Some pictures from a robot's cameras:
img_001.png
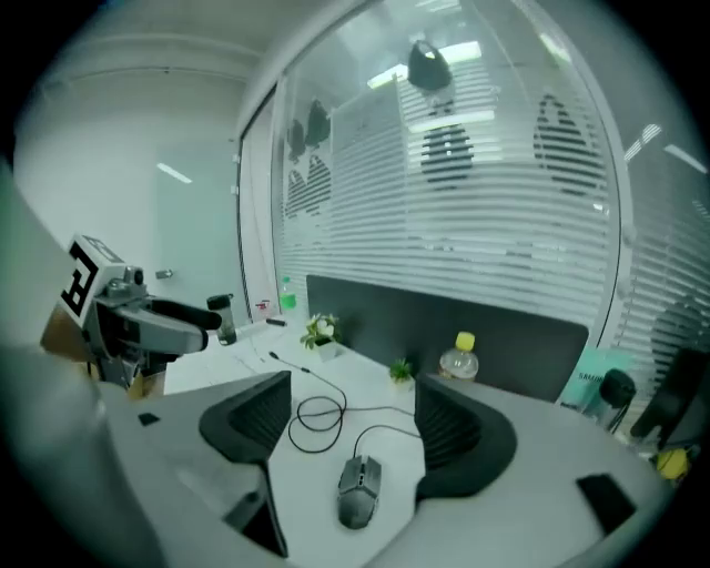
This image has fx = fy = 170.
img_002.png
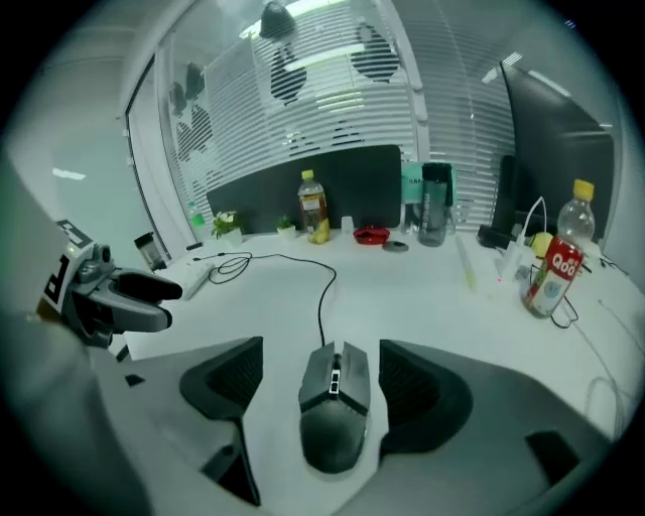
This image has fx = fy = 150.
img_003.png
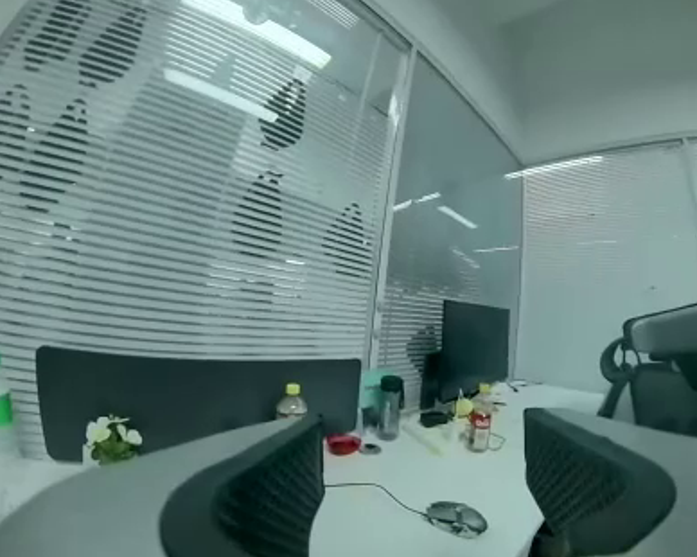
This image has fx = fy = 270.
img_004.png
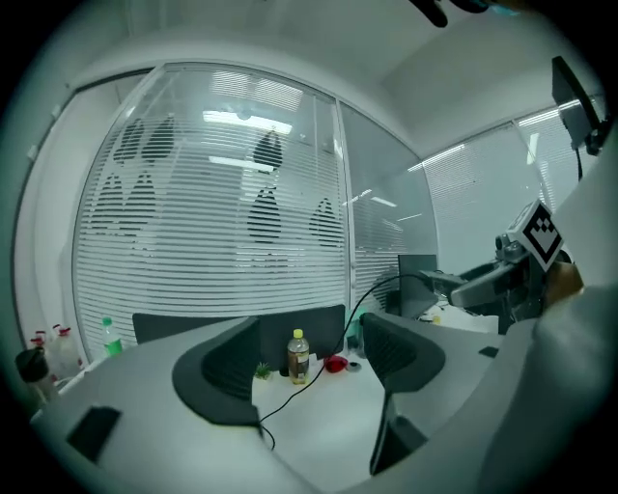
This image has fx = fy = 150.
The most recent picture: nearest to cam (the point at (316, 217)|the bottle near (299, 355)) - the bottle near (299, 355)
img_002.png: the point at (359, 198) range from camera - 0.412 m
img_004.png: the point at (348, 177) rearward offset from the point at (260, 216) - 0.171 m
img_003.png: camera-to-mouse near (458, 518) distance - 0.360 m
